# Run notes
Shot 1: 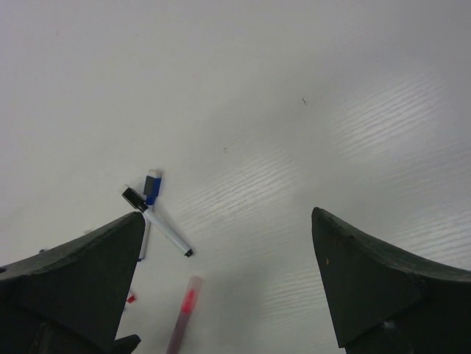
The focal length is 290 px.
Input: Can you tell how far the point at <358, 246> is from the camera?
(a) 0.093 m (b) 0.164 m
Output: (a) 0.093 m
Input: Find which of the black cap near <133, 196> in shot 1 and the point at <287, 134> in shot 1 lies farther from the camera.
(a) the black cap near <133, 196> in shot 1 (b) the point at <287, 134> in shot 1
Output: (a) the black cap near <133, 196> in shot 1
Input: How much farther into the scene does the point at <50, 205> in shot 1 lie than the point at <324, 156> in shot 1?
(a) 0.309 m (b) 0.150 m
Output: (b) 0.150 m
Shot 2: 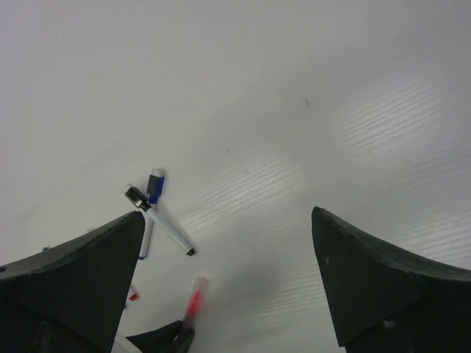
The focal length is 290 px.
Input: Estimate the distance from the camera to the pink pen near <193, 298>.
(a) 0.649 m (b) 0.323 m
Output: (b) 0.323 m
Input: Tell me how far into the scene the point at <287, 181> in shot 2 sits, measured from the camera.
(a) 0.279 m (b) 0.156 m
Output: (a) 0.279 m
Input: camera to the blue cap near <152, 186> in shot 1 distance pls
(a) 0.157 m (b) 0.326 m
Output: (b) 0.326 m
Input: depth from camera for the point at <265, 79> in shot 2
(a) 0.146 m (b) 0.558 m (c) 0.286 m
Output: (c) 0.286 m
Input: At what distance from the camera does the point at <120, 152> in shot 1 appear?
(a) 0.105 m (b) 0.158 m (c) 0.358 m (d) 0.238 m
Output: (c) 0.358 m
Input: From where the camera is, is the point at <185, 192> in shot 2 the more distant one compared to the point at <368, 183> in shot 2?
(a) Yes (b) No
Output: (a) Yes
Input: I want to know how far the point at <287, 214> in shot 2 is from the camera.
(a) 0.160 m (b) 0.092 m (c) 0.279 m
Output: (c) 0.279 m
